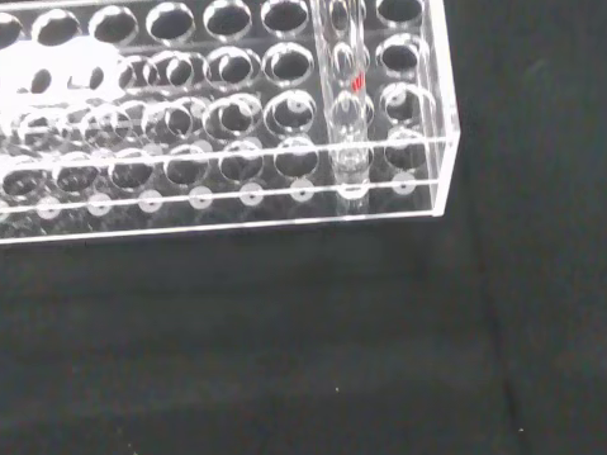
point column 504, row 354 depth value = 0.338 m.
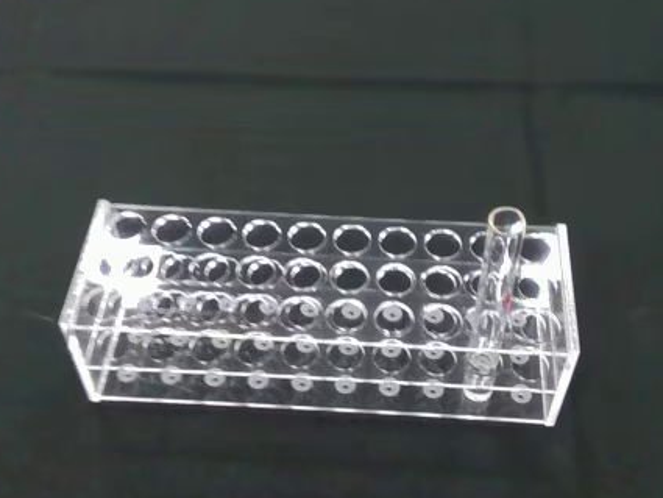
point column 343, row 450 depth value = 0.508 m.
